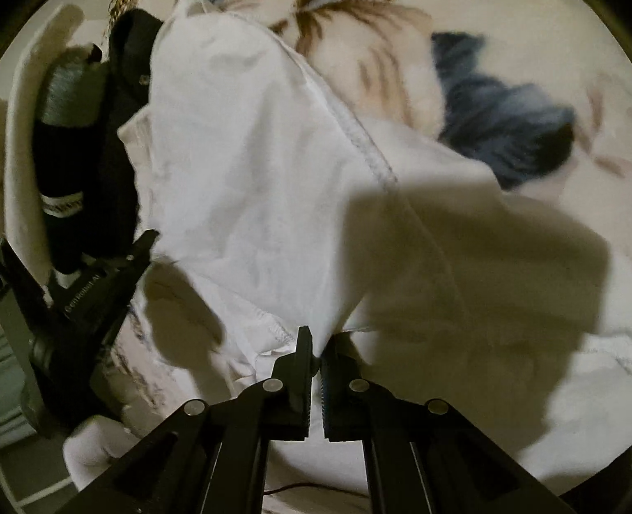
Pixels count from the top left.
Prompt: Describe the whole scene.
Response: White fabric with visible seams is spread over a cream blanket with a brown and dark blue floral pattern. A black gripper reaches in from the bottom, and another black device is at the left edge. Dark and pale rolled or folded fabric items sit at the upper left, and shadows fall across the white cloth.

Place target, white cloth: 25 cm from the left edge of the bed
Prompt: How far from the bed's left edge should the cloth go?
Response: 25 cm

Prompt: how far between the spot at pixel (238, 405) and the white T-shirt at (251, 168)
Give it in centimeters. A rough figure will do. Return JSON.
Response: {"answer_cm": 10}

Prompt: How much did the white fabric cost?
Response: Can't tell from the photo.

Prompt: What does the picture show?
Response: A black gripper is closed over a piece of white fabric lying on a floral blanket.

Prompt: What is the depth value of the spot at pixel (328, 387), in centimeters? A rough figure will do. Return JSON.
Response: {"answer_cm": 8}

